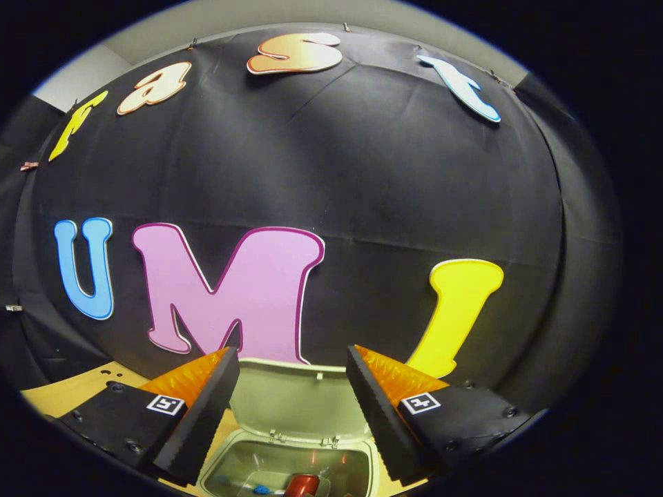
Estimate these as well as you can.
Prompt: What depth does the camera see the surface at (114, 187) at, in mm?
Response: 269mm

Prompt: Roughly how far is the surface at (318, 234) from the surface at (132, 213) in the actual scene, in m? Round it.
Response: 0.35m

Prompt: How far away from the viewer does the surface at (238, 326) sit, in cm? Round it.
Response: 32cm

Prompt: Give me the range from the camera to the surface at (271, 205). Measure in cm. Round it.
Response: 30cm

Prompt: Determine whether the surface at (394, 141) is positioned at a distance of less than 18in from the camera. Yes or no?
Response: yes

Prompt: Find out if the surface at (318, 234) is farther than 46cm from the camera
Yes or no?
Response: no

